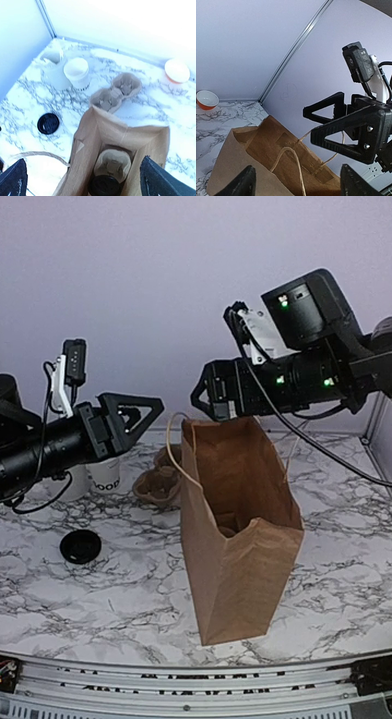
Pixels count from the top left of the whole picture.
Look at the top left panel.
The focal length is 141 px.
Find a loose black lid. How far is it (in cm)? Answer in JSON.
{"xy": [48, 123], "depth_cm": 53.4}
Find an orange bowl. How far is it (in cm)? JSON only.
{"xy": [176, 70], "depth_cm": 50.9}
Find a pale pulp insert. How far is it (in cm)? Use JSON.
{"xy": [113, 163], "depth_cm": 40.6}
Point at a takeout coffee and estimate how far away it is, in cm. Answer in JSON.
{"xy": [104, 185], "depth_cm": 29.2}
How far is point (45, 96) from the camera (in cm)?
61.6
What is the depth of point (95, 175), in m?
0.383
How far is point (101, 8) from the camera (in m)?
0.525
